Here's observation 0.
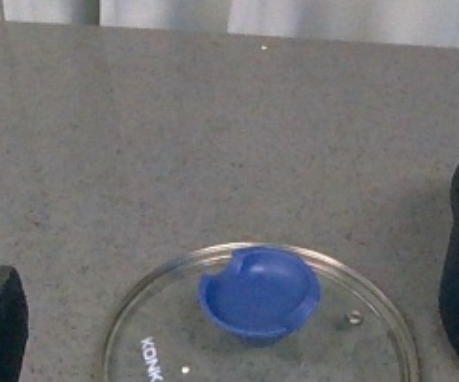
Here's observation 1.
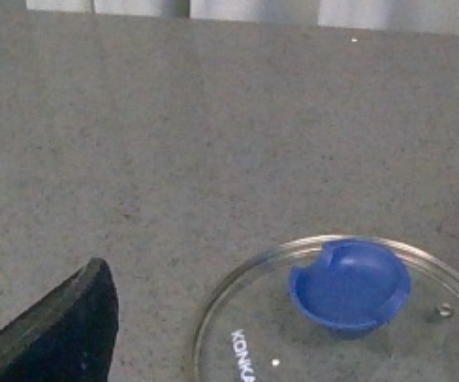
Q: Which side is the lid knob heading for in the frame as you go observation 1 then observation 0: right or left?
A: left
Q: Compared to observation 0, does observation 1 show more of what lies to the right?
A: no
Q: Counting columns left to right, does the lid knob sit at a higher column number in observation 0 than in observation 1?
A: no
